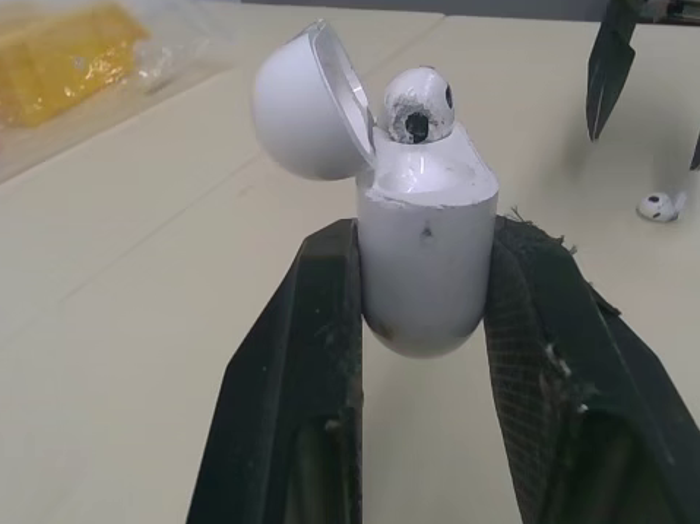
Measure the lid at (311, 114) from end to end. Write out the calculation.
Real size ≈ 2.0 cm
Endpoints: (279, 49), (343, 177)
Size in pixels = √((343 - 279)² + (177 - 49)²) = 143 px
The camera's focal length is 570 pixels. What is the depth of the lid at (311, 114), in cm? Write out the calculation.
Depth = focal length × real size / size in pixels = 570 × 2.0 / 143 = 8.0 cm
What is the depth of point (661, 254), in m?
0.27
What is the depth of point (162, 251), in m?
0.32
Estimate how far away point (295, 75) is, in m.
0.07
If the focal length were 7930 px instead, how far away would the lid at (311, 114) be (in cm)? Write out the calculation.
Depth = focal length × real size / size in pixels = 7930 × 2.0 / 143 = 110.9 cm
